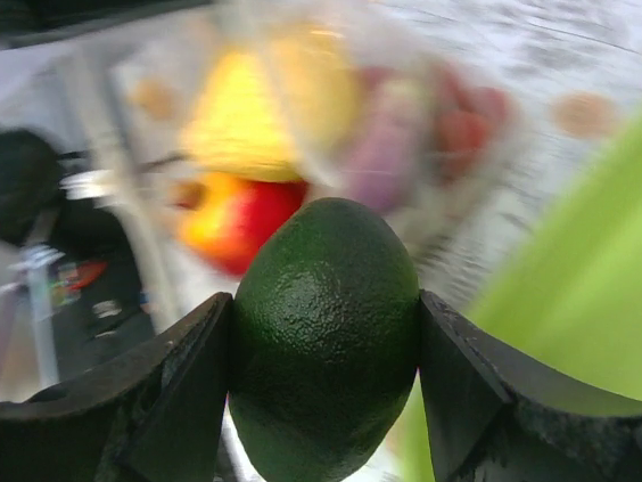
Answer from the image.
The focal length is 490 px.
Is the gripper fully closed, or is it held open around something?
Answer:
held open around an object
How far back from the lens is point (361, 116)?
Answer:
~0.218 metres
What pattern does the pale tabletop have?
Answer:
grey and white mottling
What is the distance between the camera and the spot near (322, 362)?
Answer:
~0.117 metres
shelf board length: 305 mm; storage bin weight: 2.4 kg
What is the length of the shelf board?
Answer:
305 mm
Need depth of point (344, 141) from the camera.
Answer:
~0.210 metres
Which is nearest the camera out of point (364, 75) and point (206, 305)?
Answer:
point (206, 305)
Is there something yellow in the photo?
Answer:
yes
